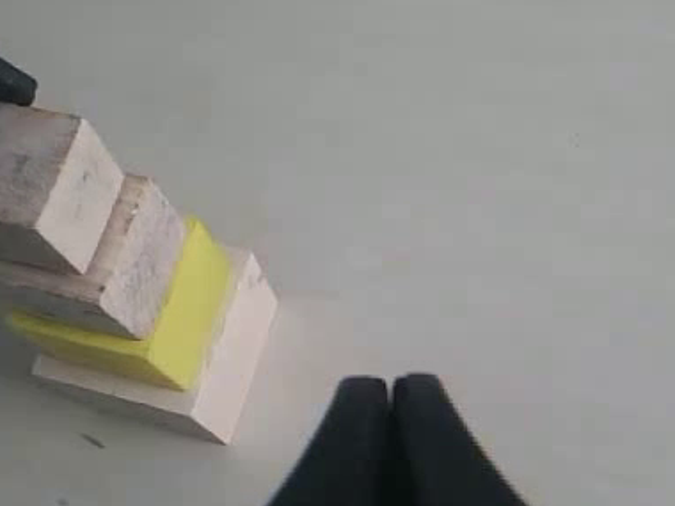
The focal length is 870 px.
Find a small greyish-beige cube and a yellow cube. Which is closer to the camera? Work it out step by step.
Small greyish-beige cube: at (116, 299), depth ≈ 30.6 cm
Yellow cube: at (166, 357), depth ≈ 35.5 cm
Comparison: 30.6 < 35.5
Answer: small greyish-beige cube
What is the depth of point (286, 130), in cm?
53.2
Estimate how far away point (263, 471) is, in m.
0.448
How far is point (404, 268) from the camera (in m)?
0.490
